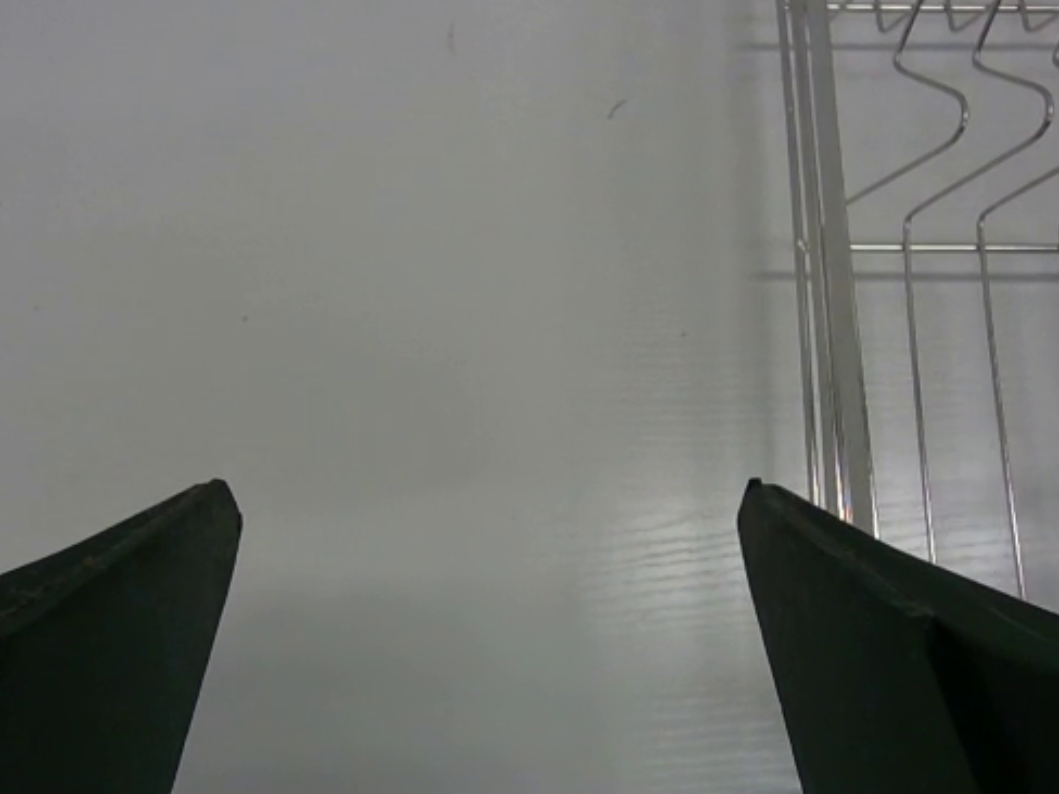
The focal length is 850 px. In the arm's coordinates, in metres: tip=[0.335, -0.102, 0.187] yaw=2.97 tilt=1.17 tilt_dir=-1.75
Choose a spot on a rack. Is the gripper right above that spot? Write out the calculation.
Rack: at (1003, 287)
Where the gripper would land: (503, 586)
Gap right in the picture ≈ 0.206 m
Gap up in the picture ≈ 0.116 m
Picture right, in the arm's axes = (cos(yaw), sin(yaw)) = (cos(2.97), sin(2.97)) = (-0.985, 0.171)
Picture up, in the arm's axes = (-sin(yaw), cos(yaw)) = (-0.171, -0.985)
Move = gap right × picture right + gap up × picture up = 0.206 × (-0.985, 0.171) + 0.116 × (-0.171, -0.985) = (-0.223, -0.079) m
Goal = tip + move = (0.335, -0.102) + (-0.223, -0.079) = (0.112, -0.181) m
Length of the move = √((-0.223)² + (-0.079)²) = 0.237 m
Lined up (within 0.02 m)? 0.237 ≥ 0.02, so no
